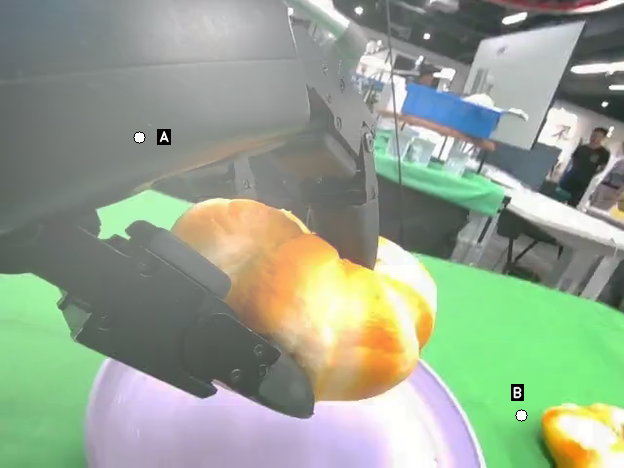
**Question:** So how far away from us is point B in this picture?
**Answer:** 27.5 centimeters.

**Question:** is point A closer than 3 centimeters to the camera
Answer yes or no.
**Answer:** No.

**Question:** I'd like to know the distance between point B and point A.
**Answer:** 31.3 centimeters.

